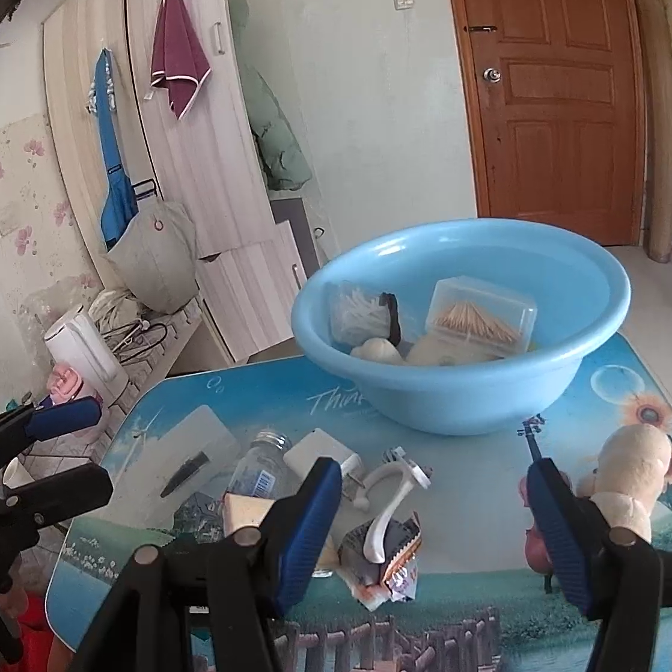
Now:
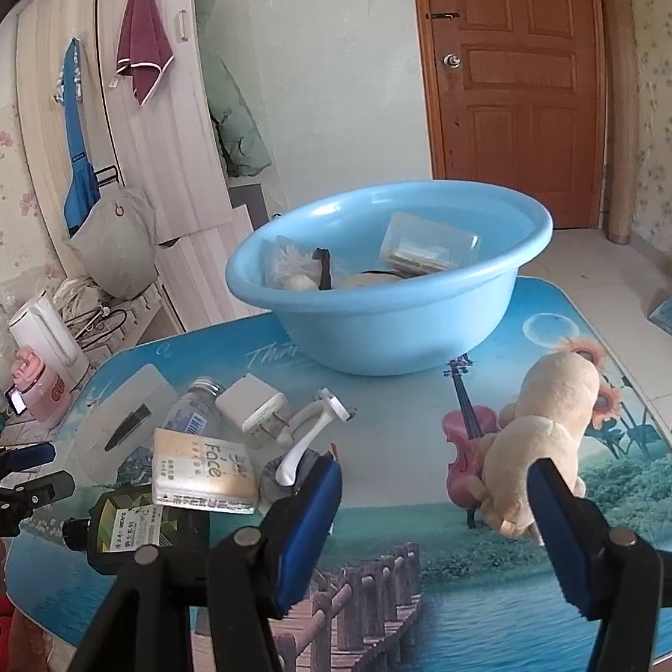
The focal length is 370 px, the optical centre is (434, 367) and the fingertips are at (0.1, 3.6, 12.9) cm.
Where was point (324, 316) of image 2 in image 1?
[407, 386]
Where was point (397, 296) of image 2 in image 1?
[482, 377]
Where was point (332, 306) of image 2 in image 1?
[422, 385]
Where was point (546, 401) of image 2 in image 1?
[625, 477]
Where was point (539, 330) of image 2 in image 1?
[606, 384]
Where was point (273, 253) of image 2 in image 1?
[338, 299]
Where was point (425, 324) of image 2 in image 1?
[506, 394]
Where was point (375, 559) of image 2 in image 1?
[458, 623]
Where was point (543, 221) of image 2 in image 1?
[622, 288]
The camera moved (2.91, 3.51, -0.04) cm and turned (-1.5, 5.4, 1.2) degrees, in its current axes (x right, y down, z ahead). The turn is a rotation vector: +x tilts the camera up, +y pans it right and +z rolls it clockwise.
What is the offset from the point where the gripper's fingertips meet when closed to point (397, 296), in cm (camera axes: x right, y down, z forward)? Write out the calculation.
In image 1: (482, 377)
Lens distortion: small
Corrected for the turn = (482, 377) rotated by (1.5, -5.4, -1.2) degrees = (447, 367)
Shift in y = 367 - 296 = 71 px
Pixels from centre = 367 - 367 = 0 px
Depth = (focal length * move down - pixels from centre * move ahead) / shift = (370 * 3.51 - 0 * (-0.04)) / 71 = (1298.7 - 0) / 71 = 1298.7 / 71 = 18.3 cm
Right of the camera = (x - centre x) * depth / focal length = (397 - 434) * 18.3 / 370 = -1.8 cm
Down from the camera = (y - centre y) * depth / focal length = (296 - 367) * 18.3 / 370 = -3.5 cm
Offset = (right, down, depth) - fingertips = (-1.8, -3.5, 18.3) - (0.1, 3.6, 12.9) = (-1.9, -7.1, 5.4) cm
Between the fingers? no
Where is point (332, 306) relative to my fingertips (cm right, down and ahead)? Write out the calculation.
In image 1: (422, 385)
Lens distortion: small
Corrected for the turn = (422, 385) rotated by (1.5, -5.4, -1.2) degrees = (387, 376)
Shift in y = 376 - 306 = 70 px
Pixels from centre = 376 - 367 = 9 px
Depth = (focal length * move down - pixels from centre * move ahead) / shift = (370 * 3.51 - 9 * (-0.04)) / 70 = (1298.7 - (-0.36)) / 70 = 1299.06 / 70 = 18.6 cm
Right of the camera ~ -5.3 cm
Down from the camera ~ -3.2 cm
Offset = (right, down, depth) - fingertips = (-5.3, -3.2, 18.6) - (0.1, 3.6, 12.9) = (-5.4, -6.8, 5.7) cm
Between the fingers? no
